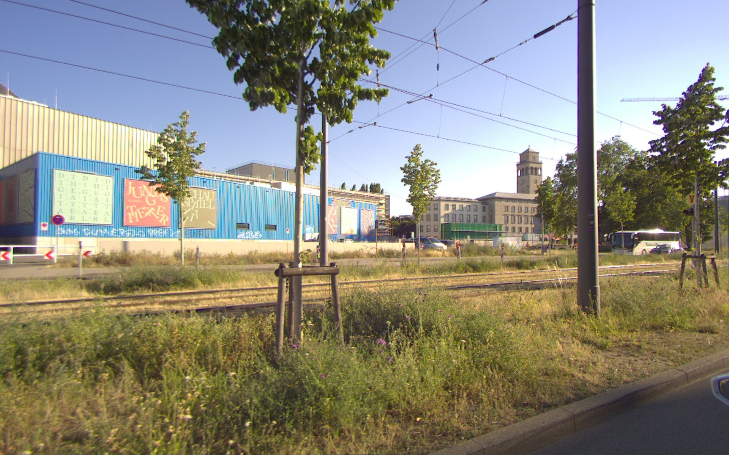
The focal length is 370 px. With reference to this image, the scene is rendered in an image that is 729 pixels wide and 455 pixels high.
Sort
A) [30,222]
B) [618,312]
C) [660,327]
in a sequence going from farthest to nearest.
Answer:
1. [30,222]
2. [618,312]
3. [660,327]

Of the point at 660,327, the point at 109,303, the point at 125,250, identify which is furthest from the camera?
the point at 125,250

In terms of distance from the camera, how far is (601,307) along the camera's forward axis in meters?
6.97

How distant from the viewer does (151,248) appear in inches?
1010

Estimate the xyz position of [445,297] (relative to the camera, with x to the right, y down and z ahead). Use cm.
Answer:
(108, 89, 516)

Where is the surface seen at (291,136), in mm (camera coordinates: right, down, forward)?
(-834, -993, 4103)

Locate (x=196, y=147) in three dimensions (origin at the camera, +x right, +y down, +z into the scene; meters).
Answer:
(-6.47, -3.03, 14.17)

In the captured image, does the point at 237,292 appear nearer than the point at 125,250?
Yes

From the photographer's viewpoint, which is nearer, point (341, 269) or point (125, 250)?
point (341, 269)

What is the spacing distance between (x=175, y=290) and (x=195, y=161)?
534cm

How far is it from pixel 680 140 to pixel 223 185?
42.9 metres

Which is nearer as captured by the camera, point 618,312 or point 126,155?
point 618,312

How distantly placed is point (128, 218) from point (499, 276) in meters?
35.1

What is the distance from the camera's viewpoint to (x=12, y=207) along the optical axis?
33.8 m

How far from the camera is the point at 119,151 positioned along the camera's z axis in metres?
52.7

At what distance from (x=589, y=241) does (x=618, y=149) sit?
82.8 m

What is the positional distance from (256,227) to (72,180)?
19658 millimetres

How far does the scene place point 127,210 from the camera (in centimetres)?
3569

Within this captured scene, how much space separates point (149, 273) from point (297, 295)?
193 inches

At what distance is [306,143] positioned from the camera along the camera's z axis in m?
4.05

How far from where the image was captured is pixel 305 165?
13.9 feet

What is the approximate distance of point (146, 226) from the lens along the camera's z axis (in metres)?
37.1

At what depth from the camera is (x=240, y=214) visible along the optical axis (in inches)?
1817
